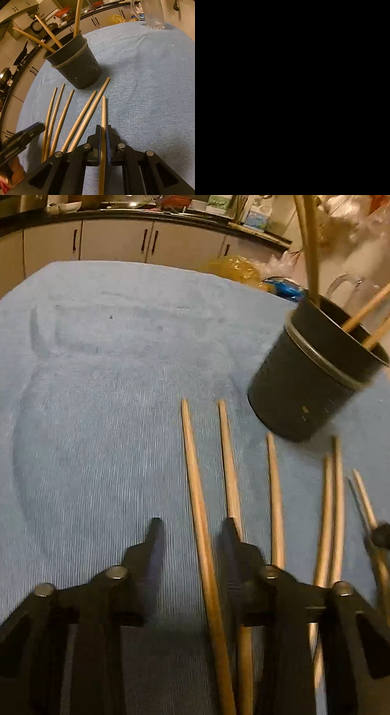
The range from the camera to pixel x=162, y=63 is 14.1 centimetres.
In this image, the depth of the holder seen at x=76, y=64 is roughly 14.3 centimetres.
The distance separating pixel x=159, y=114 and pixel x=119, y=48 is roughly 19.4 centimetres.
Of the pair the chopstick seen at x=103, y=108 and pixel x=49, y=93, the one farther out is pixel x=49, y=93.
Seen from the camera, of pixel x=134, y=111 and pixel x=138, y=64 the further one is pixel x=138, y=64.
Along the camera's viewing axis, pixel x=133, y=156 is 6.0 centimetres out.
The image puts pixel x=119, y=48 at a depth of 21.8 centimetres.
